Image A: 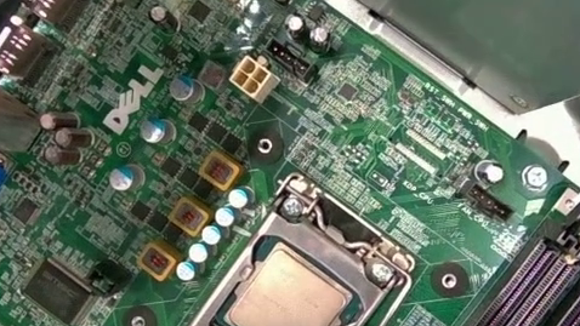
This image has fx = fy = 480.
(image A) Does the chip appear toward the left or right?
left

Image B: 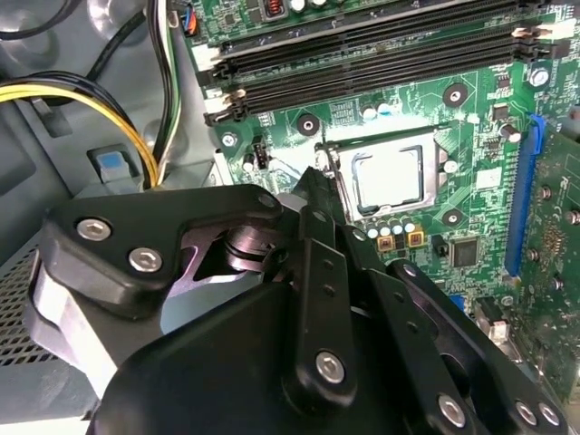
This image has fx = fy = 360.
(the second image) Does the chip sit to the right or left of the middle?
right

